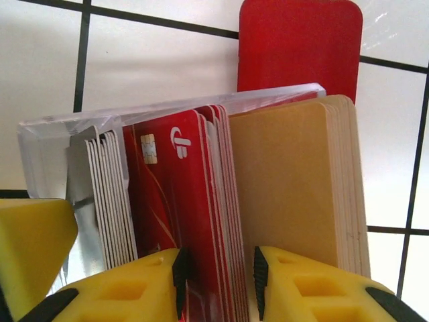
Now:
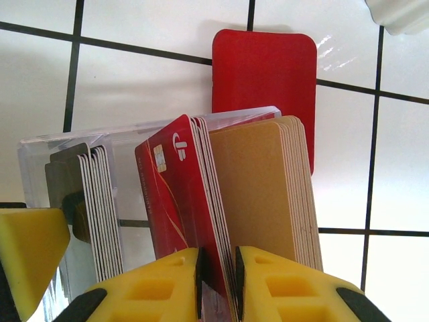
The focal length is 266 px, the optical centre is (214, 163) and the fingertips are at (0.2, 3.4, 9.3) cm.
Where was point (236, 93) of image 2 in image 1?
[266, 70]
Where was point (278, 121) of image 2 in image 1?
[324, 102]
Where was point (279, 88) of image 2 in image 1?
[317, 63]
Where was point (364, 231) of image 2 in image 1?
[404, 230]
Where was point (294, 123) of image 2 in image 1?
[344, 104]
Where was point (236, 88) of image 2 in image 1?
[266, 64]
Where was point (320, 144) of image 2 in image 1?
[360, 131]
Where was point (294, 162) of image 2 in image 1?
[342, 151]
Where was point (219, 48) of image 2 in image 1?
[247, 18]
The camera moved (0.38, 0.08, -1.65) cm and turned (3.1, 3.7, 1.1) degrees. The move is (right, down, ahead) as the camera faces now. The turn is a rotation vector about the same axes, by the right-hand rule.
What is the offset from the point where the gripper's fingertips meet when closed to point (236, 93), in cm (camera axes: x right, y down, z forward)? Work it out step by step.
Match in image 1: (266, 70)
Lens distortion: small
With the camera's turn undone = (266, 70) rotated by (-3.1, -3.7, -1.1) degrees = (246, 86)
Shift in x = 246 - 236 = 10 px
Pixels from centre = 246 - 214 = 32 px
Depth = (focal length · move right - pixels from centre · move ahead) / shift = (266 · 0.38 - 32 · (-1.65)) / 10 = (101.08 - (-52.8)) / 10 = 153.88 / 10 = 15.4 cm
Right of the camera = (x - centre x) · depth / focal length = (236 - 214) · 15.4 / 266 = 1.3 cm
Down from the camera = (y - centre y) · depth / focal length = (93 - 163) · 15.4 / 266 = -4.1 cm
Offset = (right, down, depth) - fingertips = (1.3, -4.1, 15.4) - (0.2, 3.4, 9.3) = (1.1, -7.5, 6.1) cm
Would closing now pinch that exact spot? no
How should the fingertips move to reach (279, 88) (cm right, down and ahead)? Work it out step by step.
Match in image 1: (317, 63)
Lens distortion: small
With the camera's turn undone = (317, 63) rotated by (-3.1, -3.7, -1.1) degrees = (294, 79)
Shift in x = 294 - 279 = 15 px
Pixels from centre = 294 - 214 = 80 px
Depth = (focal length · move right - pixels from centre · move ahead) / shift = (266 · 0.38 - 80 · (-1.65)) / 15 = (101.08 - (-132)) / 15 = 233.08 / 15 = 15.5 cm
Right of the camera = (x - centre x) · depth / focal length = (279 - 214) · 15.5 / 266 = 3.8 cm
Down from the camera = (y - centre y) · depth / focal length = (88 - 163) · 15.5 / 266 = -4.4 cm
Offset = (right, down, depth) - fingertips = (3.8, -4.4, 15.5) - (0.2, 3.4, 9.3) = (3.6, -7.8, 6.2) cm
Would closing now pinch that exact spot? no
